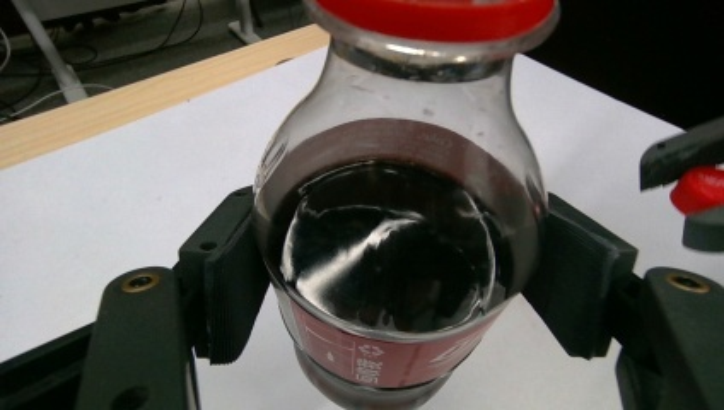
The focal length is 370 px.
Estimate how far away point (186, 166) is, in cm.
32.5
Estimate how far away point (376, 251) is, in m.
0.068
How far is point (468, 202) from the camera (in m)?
0.068
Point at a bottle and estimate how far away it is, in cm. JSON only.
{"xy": [400, 200], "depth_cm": 6.7}
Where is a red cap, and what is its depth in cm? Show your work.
Position in the image: (432, 21)
Endpoints: (345, 21), (543, 21)
Span in pixels = 543 - 345 = 198 px
Actual span: about 2.8 cm
Depth = focal length * actual span / span in pixels = 370 * 2.8 / 198 = 5.2 cm
